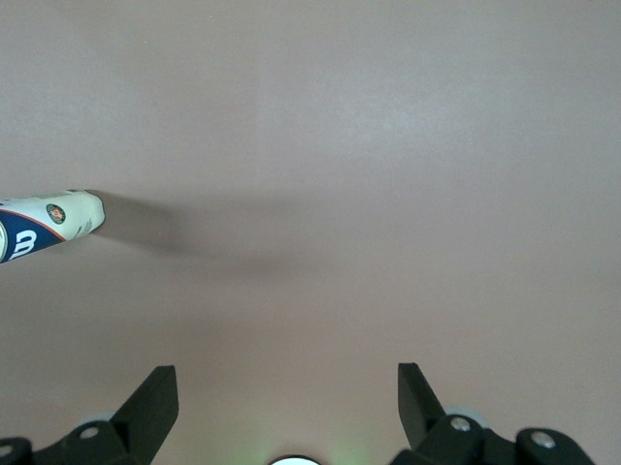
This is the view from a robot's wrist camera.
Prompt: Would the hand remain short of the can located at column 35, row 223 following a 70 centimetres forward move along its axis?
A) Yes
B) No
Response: B) No

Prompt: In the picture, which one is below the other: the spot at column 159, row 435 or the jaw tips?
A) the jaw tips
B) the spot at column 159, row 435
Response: B) the spot at column 159, row 435

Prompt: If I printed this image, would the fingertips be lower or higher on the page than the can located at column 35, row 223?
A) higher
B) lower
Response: B) lower

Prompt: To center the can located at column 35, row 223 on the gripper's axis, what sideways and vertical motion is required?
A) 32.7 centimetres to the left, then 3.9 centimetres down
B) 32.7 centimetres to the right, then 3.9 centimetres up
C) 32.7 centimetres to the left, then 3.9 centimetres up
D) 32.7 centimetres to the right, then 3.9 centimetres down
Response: C) 32.7 centimetres to the left, then 3.9 centimetres up

